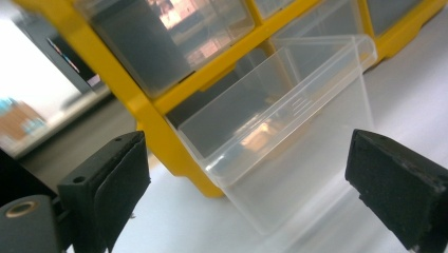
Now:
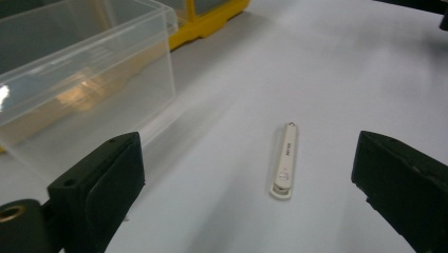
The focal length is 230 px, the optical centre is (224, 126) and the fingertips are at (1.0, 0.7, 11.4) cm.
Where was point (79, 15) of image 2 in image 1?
[264, 75]
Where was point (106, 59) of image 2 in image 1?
[306, 109]
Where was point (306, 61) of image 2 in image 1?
out of view
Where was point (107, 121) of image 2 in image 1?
[299, 169]
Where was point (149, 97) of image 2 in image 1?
[339, 138]
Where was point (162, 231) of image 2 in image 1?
out of view
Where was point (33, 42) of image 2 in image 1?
[232, 107]
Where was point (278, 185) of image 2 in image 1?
out of view
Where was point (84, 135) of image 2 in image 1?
[279, 184]
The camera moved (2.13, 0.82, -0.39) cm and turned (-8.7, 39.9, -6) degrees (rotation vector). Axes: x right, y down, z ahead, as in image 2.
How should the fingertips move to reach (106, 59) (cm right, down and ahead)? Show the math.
Match in image 1: (306, 109)
Lens distortion: small
Without the rotation = (306, 109) rotated by (8.7, -39.9, 6) degrees = (142, 72)
Parallax in x = 142 − 106 = 36 px
Pixels from centre = 142 − 224 = -82 px
Depth = (focal length × move right − pixels from centre × move ahead) ÷ parallax = (230 × 2.13 − (-82) × (-0.39)) ÷ 36 = (489.9 − 31.98) ÷ 36 = 457.92 ÷ 36 = 12.7 cm
Right of the camera = (x − centre x) × depth ÷ focal length = (106 − 224) × 12.7 ÷ 230 = -6.5 cm
Down from the camera = (y − centre y) × depth ÷ focal length = (59 − 126) × 12.7 ÷ 230 = -3.7 cm
From the fingertips = (right, down, depth) − fingertips = (-6.5, -3.7, 12.7) − (1.0, 0.7, 11.4) = (-7.5, -4.4, 1.3) cm
If I closed now, would that point be between the fingertips? no
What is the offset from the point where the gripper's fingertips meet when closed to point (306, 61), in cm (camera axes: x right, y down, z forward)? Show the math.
Match in image 1: out of view, so can't triangulate
Depth by eye ≈ 29.8 cm
Right of the camera ≈ 10.8 cm
Down from the camera ≈ -8.5 cm
From the fingertips = (right, down, depth) − fingertips = (10.8, -8.5, 29.8) − (1.0, 0.7, 11.4) = (9.8, -9.2, 18.4) cm
If I closed now, would that point be between the fingertips? no
